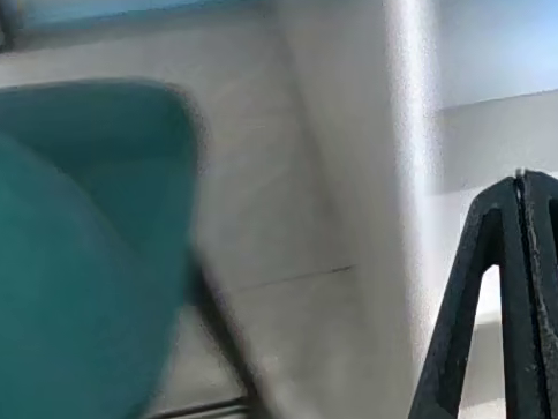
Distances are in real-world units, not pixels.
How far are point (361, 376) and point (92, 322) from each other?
2.658 feet

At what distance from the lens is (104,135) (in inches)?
26.46

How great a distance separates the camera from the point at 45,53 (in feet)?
7.55

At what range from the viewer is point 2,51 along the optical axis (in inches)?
92.20

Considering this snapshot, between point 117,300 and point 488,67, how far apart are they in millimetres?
596

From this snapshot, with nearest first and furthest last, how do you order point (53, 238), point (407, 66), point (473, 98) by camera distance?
point (53, 238) → point (407, 66) → point (473, 98)

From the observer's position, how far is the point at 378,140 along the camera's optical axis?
62.5 centimetres

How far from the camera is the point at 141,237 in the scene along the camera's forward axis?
1.826 ft

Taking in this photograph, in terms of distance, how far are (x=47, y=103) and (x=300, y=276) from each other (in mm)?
764

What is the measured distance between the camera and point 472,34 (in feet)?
2.86

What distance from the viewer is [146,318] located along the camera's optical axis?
50.8 centimetres

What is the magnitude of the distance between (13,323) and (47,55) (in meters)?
2.01

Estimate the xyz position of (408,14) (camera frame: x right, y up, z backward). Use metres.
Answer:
(0.082, 0.122, -0.467)

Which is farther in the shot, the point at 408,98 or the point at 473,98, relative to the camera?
the point at 473,98

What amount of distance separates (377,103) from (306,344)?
754 millimetres

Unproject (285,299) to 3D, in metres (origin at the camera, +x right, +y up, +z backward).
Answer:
(0.017, -0.162, -1.378)

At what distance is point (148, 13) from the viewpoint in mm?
2366

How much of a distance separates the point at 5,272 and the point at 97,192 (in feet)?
0.73

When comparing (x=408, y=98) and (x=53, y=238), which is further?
(x=408, y=98)

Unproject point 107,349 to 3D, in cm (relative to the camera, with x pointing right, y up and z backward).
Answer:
(-9.7, -8.3, -47.7)

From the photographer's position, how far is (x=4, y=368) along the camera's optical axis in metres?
0.43

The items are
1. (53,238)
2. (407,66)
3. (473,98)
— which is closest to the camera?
(53,238)
